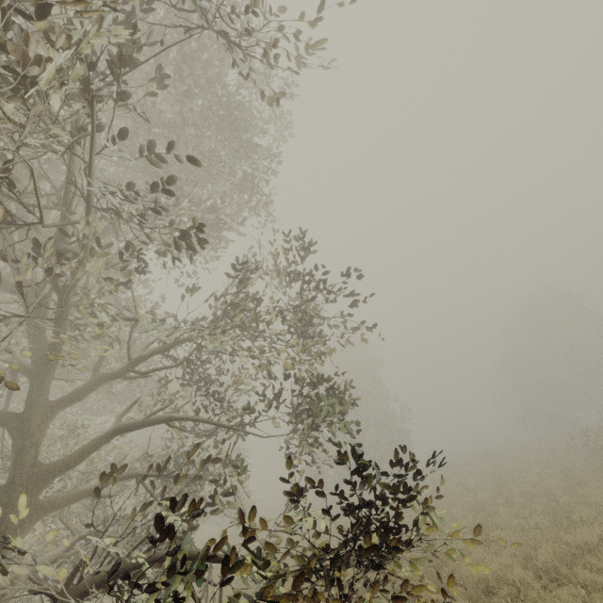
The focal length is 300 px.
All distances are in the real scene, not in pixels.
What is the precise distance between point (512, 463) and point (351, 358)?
1793 cm

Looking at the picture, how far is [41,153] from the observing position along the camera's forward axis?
284cm

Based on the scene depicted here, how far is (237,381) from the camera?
18.9ft

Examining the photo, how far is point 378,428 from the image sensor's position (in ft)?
103

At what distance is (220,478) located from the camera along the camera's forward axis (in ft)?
17.3

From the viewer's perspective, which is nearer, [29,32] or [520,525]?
[29,32]

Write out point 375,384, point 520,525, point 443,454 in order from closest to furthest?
point 520,525
point 375,384
point 443,454

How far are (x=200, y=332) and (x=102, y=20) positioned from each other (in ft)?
16.3

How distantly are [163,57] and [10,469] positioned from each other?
8.97 m

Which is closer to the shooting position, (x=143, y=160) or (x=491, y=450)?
(x=143, y=160)

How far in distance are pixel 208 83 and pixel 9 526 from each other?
9.46m

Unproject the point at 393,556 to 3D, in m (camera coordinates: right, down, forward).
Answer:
(1.14, 3.16, 3.74)

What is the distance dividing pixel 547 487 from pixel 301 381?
17.4m

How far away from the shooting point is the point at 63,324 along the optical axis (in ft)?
17.2

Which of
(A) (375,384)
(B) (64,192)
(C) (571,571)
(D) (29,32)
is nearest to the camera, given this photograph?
(D) (29,32)

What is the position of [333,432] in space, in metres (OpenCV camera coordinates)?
(0.38, 1.60, 3.66)

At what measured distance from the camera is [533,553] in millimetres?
8055

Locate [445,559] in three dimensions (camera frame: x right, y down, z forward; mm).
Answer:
(4438, 7959, 9312)

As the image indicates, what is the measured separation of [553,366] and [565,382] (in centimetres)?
251

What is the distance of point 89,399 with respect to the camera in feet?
39.6

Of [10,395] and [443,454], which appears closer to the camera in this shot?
[10,395]
